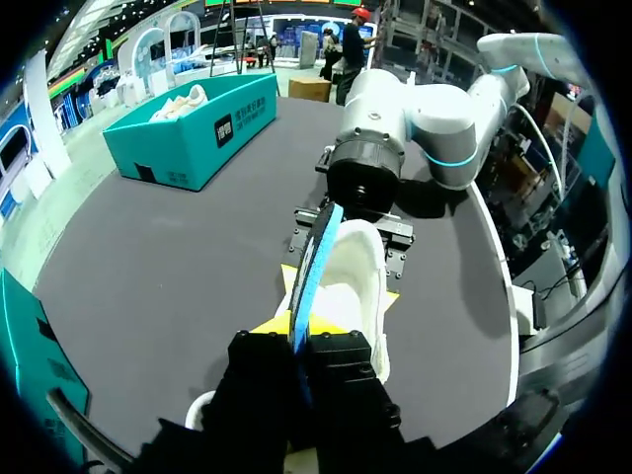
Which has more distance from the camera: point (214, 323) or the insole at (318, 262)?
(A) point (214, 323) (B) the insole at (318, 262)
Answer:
A
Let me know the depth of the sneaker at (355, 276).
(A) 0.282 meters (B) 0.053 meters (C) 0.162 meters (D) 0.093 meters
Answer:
C
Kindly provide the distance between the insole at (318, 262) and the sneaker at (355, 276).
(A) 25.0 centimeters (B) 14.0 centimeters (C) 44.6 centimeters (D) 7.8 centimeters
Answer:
D
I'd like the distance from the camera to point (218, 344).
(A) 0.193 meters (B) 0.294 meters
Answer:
A
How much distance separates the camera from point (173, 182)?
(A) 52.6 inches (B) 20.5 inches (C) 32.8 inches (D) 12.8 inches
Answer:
D
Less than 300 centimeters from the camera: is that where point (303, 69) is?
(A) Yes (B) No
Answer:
B
